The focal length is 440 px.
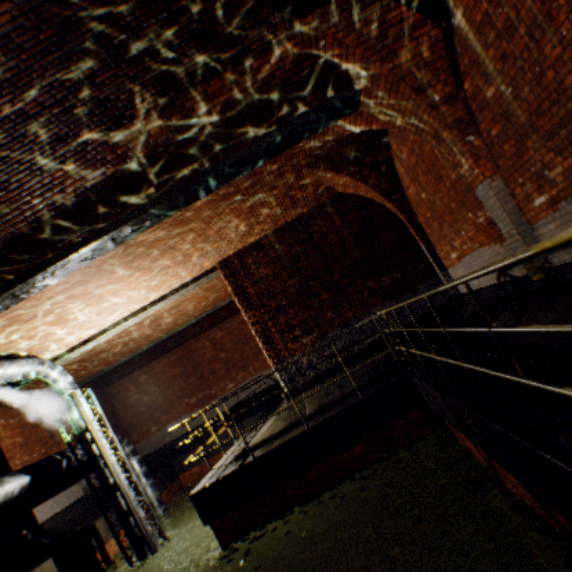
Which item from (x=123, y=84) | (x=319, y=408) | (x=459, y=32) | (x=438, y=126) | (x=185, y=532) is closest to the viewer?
(x=123, y=84)

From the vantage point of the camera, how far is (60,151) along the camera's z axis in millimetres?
5325

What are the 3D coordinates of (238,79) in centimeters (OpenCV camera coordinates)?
(-56, -251, 560)

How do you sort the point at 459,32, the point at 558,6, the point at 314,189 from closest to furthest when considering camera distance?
1. the point at 558,6
2. the point at 459,32
3. the point at 314,189

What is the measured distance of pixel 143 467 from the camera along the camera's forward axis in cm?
1604

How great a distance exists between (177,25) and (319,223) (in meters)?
7.20

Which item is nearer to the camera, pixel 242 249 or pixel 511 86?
pixel 511 86

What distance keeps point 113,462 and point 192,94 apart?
31.1 ft

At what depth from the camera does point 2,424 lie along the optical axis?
15103mm

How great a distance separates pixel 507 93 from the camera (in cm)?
514

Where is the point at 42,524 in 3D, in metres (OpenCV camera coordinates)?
(-7.61, 7.53, 14.13)

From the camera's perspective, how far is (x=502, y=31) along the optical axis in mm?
4721

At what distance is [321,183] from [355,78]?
438 cm

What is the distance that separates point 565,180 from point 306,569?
8.18m

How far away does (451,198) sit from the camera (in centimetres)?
827

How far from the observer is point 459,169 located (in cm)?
675

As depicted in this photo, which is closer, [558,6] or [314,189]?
[558,6]

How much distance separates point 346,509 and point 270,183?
679cm

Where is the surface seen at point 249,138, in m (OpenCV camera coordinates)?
(-0.50, -2.12, 6.58)

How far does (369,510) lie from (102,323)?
310 inches

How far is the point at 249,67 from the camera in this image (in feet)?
18.1

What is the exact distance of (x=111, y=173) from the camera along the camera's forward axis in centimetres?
599
